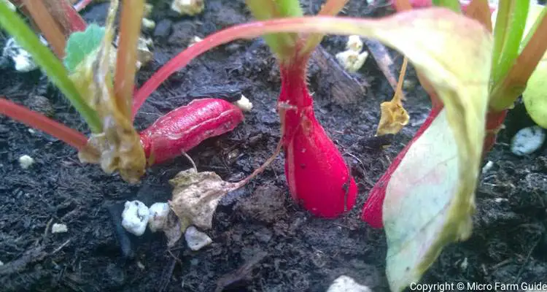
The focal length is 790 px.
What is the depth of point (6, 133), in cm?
22.6
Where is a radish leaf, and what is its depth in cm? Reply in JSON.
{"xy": [82, 45], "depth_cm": 16.7}
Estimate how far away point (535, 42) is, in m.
0.165
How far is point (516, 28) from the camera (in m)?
0.167
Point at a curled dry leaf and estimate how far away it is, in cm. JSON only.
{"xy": [394, 109], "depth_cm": 20.1}
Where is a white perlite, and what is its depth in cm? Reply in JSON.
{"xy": [352, 55], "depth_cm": 24.4}
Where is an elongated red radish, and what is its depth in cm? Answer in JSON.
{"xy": [311, 152], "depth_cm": 19.0}
